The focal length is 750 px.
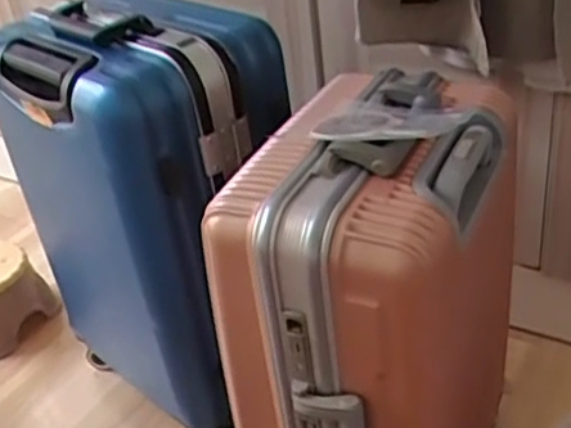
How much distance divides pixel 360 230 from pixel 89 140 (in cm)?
43.4

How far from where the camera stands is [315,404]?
2.562 feet

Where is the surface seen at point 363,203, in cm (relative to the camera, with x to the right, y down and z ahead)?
(7.4, -1.0, 70.9)

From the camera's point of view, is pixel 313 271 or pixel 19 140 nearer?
pixel 313 271

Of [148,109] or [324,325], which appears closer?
[324,325]

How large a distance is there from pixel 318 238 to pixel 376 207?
0.201 feet

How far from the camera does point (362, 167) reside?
753 mm

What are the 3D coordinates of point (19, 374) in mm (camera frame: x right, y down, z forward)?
(-560, 339, 1576)

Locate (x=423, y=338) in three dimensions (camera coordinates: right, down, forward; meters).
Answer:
(0.139, 0.125, 0.755)

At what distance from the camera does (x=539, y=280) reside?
135.9cm

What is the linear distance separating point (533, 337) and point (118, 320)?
784 millimetres

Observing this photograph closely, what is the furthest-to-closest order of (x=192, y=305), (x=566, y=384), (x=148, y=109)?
(x=566, y=384) → (x=192, y=305) → (x=148, y=109)

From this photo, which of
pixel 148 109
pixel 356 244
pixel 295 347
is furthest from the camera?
pixel 148 109

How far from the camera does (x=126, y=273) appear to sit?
3.534ft

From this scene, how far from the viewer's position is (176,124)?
3.081 ft

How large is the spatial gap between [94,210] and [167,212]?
128 millimetres

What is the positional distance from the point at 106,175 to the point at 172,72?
0.528ft

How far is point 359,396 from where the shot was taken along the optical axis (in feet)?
2.541

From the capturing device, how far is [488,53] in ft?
3.982

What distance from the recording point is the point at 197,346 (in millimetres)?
1117

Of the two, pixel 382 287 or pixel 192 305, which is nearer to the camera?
pixel 382 287

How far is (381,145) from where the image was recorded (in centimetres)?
74.7

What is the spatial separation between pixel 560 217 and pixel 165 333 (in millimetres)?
688
